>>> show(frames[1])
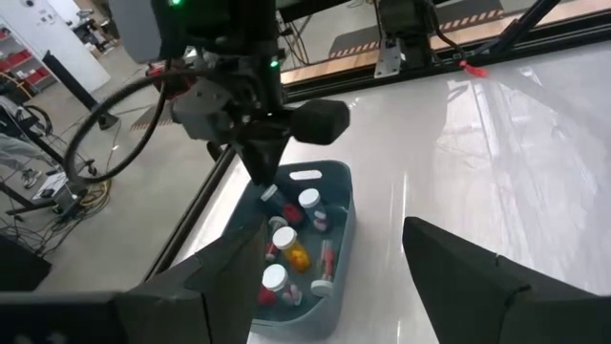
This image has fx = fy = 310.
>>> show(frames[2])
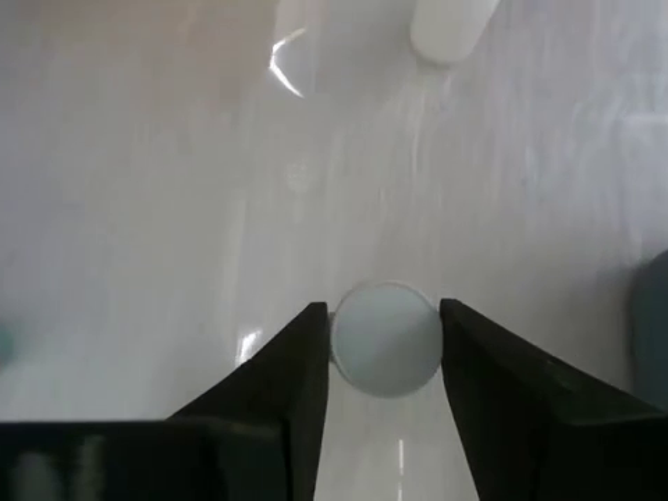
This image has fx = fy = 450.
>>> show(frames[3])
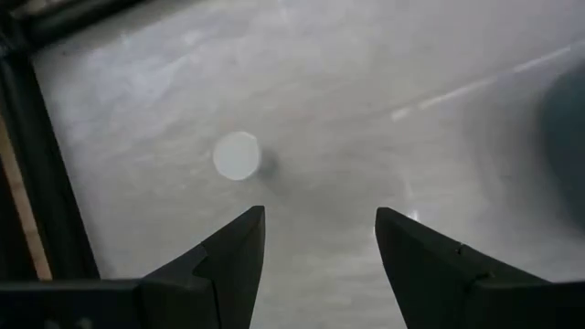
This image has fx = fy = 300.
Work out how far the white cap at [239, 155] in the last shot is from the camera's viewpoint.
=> 0.163 m
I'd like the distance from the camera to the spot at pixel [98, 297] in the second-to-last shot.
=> 0.187 m
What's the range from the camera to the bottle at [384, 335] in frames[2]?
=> 0.098 m
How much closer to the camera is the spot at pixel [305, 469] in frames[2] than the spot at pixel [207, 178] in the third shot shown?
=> 0.154 m
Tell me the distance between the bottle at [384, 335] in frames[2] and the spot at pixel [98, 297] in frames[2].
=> 0.139 m
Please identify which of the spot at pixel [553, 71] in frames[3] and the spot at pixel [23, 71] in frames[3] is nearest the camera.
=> the spot at pixel [553, 71] in frames[3]
